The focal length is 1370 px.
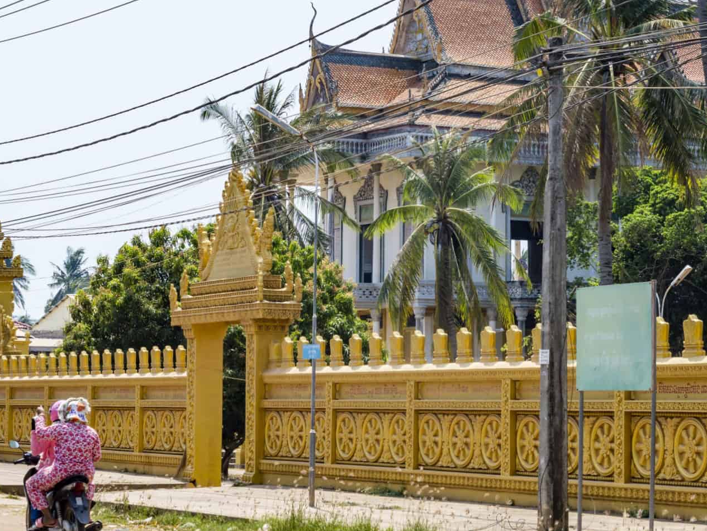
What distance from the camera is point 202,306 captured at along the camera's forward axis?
78.6ft

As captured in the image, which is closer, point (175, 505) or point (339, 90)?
point (175, 505)

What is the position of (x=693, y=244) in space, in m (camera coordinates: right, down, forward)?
(9.75, -0.61, 39.55)

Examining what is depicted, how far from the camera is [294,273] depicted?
35.3m

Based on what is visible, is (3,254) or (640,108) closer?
(640,108)

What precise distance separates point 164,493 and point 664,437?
8374 mm

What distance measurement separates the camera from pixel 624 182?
119 ft

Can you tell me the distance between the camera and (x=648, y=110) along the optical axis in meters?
28.6

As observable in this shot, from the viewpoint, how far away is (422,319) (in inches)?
1782

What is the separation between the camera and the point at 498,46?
4812cm

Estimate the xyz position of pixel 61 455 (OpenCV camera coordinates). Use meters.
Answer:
(-2.87, 1.86, 13.38)

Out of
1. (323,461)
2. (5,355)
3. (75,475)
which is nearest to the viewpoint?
(75,475)

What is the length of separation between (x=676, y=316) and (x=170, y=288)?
66.6 feet

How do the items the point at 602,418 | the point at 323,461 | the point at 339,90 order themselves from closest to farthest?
the point at 602,418, the point at 323,461, the point at 339,90

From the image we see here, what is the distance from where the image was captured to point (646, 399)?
52.7 feet

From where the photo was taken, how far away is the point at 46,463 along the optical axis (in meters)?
13.9

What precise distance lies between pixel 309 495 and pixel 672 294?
23.8m

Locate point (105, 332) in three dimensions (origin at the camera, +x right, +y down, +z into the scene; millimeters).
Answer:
(-6668, 1807, 36748)

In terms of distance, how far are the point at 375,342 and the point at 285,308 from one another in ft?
7.84

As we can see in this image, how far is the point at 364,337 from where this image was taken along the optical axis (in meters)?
37.0

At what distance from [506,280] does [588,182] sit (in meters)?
4.83

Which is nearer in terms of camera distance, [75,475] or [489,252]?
[75,475]

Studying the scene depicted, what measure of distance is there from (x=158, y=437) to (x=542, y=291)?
41.4 ft
